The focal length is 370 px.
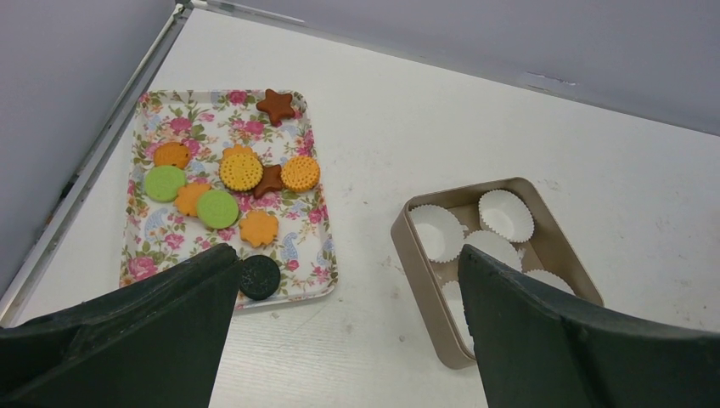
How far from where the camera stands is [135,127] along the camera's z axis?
0.439 meters

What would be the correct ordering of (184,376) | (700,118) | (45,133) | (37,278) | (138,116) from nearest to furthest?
1. (184,376)
2. (37,278)
3. (45,133)
4. (138,116)
5. (700,118)

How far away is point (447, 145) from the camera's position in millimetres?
547

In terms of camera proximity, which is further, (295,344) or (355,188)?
(355,188)

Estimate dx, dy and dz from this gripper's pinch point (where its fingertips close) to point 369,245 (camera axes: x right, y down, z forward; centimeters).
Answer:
(1.9, 2.7, 29.2)

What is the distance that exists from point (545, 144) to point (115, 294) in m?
0.631

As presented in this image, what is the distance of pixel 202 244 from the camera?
0.397m

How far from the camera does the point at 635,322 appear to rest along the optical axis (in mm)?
72

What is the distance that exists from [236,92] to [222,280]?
424 mm

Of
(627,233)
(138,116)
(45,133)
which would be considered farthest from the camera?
(627,233)

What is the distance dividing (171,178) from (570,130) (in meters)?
0.617

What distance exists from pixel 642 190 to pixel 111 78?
80.1 cm

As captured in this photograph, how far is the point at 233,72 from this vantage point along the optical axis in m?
0.534

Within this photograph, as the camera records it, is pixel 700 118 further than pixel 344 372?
Yes

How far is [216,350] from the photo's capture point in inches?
4.93

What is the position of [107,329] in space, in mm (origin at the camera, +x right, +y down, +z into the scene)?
(-50, 24, 73)

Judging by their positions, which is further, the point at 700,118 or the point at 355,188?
the point at 700,118

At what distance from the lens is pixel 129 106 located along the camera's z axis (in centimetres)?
47.5

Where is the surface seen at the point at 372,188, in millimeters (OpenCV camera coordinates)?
(19, -27, 482)

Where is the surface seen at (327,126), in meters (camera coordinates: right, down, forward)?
(-0.043, -0.116, 0.519)

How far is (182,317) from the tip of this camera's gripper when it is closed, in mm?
66

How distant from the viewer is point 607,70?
0.648m

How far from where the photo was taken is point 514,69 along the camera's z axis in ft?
2.193

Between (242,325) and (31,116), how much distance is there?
0.298m

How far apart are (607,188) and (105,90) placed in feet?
2.409

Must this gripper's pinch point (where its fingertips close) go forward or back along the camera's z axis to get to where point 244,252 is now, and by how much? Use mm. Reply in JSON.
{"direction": "forward", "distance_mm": 253}

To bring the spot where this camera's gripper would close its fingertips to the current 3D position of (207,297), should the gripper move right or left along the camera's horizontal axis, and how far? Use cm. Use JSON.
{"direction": "left", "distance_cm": 4.3}
